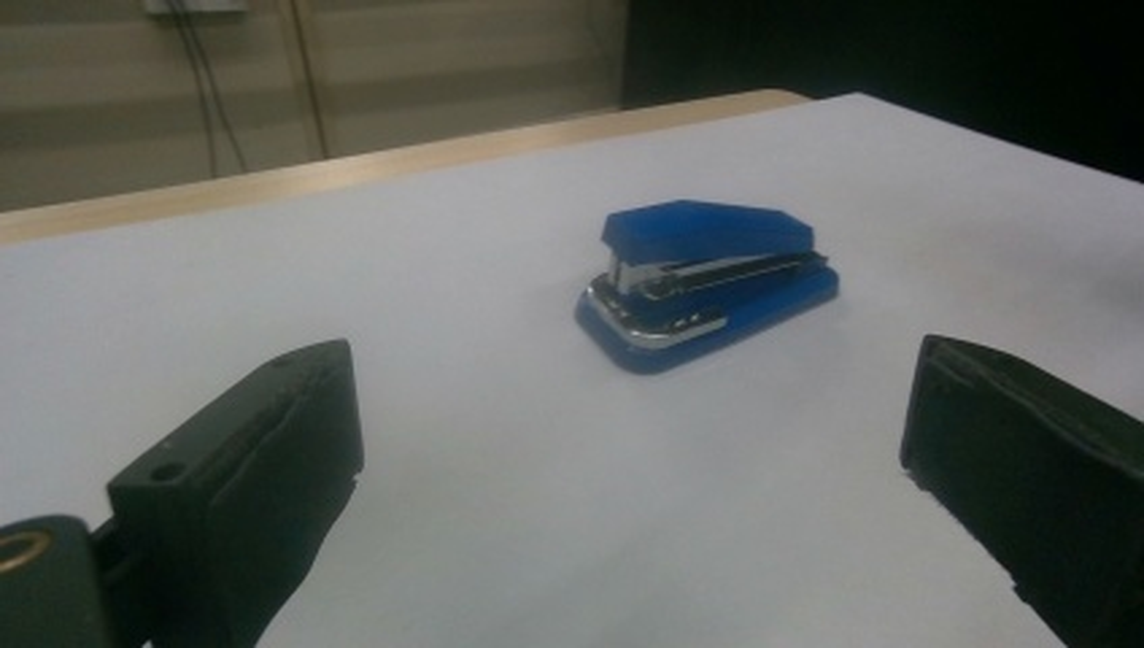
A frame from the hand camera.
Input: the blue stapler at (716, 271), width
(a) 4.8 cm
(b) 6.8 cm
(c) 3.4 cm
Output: b
